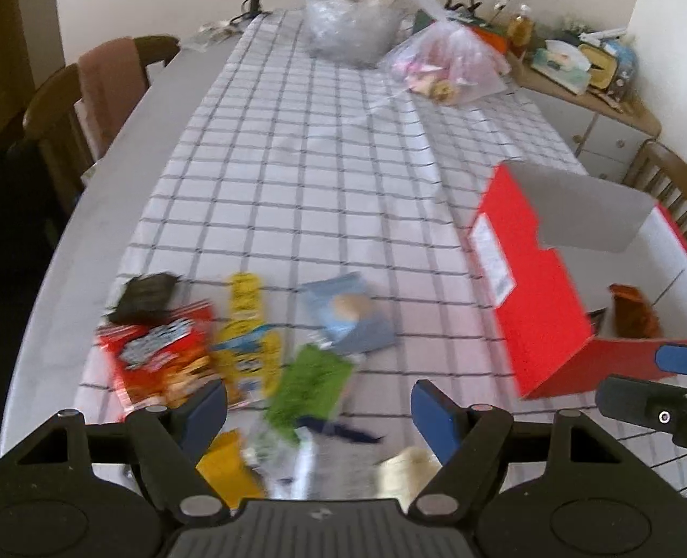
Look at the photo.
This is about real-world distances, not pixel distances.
> How far is pixel (x=19, y=49) to pixel (x=594, y=0)?
Pixel (x=19, y=49) and pixel (x=594, y=0) are 294.8 cm apart.
> Pixel (x=534, y=431): more than 17 cm from the lens or not?
nope
> Depth reading at pixel (x=36, y=20)?
Pixel (x=36, y=20) appears at a camera distance of 156.1 cm.
> What's the camera's distance to pixel (x=440, y=143)?
From the look of it, pixel (x=440, y=143) is 57.9 cm from the camera.
> How far back from the lens is pixel (x=19, y=49)?
Seen from the camera, pixel (x=19, y=49) lies at a depth of 156.6 cm.
> Where along the depth axis is pixel (x=38, y=157), counting from the camera?
The depth of pixel (x=38, y=157) is 54.8 cm.
> Between pixel (x=534, y=431) and pixel (x=36, y=20), what's the distance?
The Euclidean distance from pixel (x=534, y=431) to pixel (x=36, y=20) measures 296.1 cm.
> camera to pixel (x=594, y=0) distance pls
The z-distance from the camera to pixel (x=594, y=0) is 89.2 cm.
